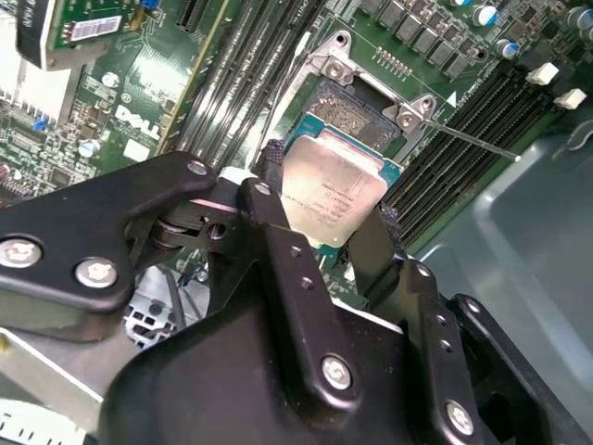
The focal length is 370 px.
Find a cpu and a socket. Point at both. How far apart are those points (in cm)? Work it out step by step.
Cpu: at (338, 185), depth ≈ 14.3 cm
Socket: at (357, 115), depth ≈ 19.8 cm
Offset in the image plane ≈ 4.6 cm
Depth offset = 19.8 − 14.3 = 5.5 cm
Total distance = √(offset in the image plane² + depth offset²) = √(4.6² + 5.5²) = 7.2 cm
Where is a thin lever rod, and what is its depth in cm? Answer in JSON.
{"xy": [473, 139], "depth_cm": 15.2}
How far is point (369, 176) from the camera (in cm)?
14.2
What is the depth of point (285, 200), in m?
0.147
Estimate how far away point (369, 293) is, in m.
0.133
